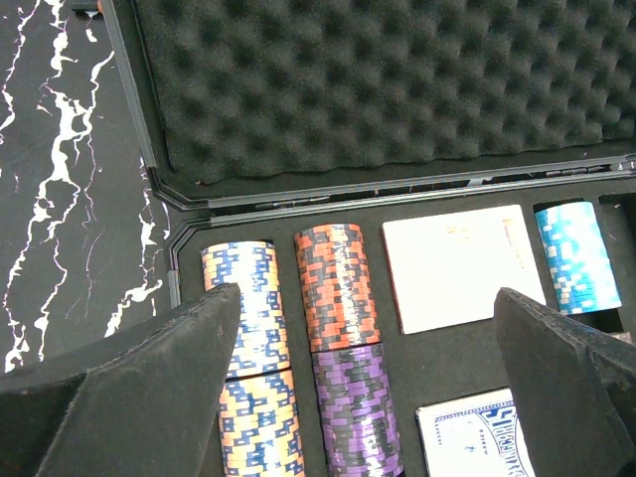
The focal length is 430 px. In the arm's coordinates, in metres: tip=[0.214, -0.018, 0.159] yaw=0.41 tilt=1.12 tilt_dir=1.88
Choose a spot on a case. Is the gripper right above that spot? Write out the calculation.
Case: pixel (576, 164)
Going straight down, the gripper lands at: (336, 311)
Error right in the image: about 0.162 m
Error up in the image: about 0.101 m
Image right, in the arm's axes = (cos(yaw), sin(yaw)) = (cos(0.41), sin(0.41)) = (0.917, 0.399)
Image up, in the arm's axes = (-sin(yaw), cos(yaw)) = (-0.399, 0.917)
Move = error right * image right + error up * image up = 0.162 * (0.917, 0.399) + 0.101 * (-0.399, 0.917) = (0.108, 0.157) m
Target = tip + move = (0.214, -0.018) + (0.108, 0.157) = (0.322, 0.139) m
Length of the move = sqrt(0.108^2 + 0.157^2) = 0.191 m
Lined up (within 0.02 m)? 0.191 >= 0.02, so no
